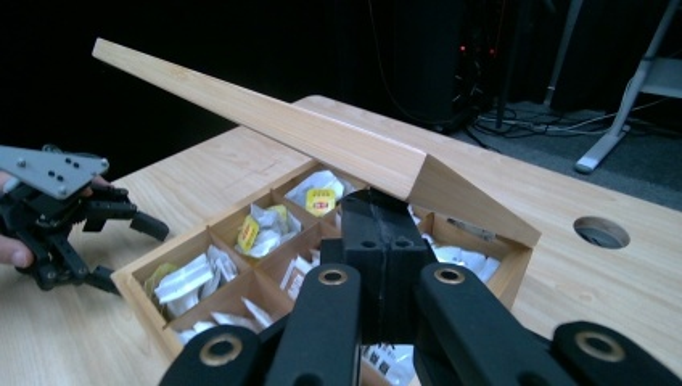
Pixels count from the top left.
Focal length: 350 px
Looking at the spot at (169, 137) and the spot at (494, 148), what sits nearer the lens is the spot at (169, 137).
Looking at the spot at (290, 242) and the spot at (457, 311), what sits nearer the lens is the spot at (457, 311).
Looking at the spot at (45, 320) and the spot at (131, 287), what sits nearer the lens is the spot at (131, 287).
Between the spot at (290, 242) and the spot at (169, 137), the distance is 35.7 inches.
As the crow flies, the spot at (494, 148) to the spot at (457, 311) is 71.0 inches.
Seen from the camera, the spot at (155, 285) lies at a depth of 10.8 inches.
